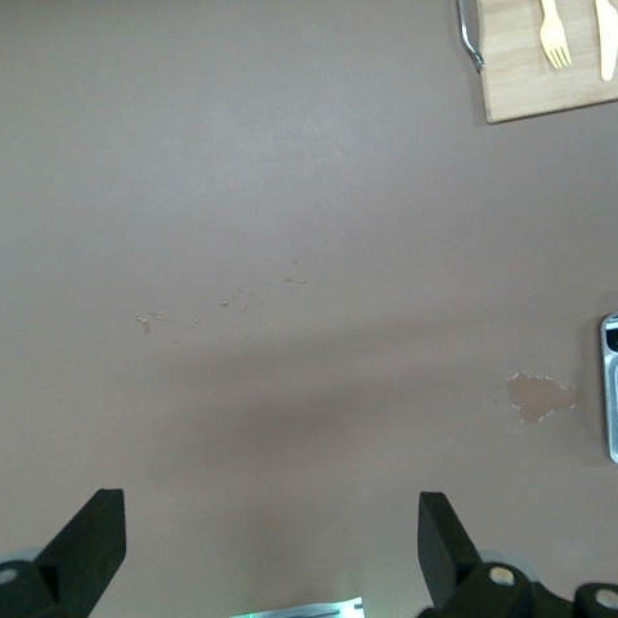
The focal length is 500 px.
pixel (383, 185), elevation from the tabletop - 0.000 m
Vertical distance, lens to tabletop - 0.614 m
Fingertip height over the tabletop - 0.464 m
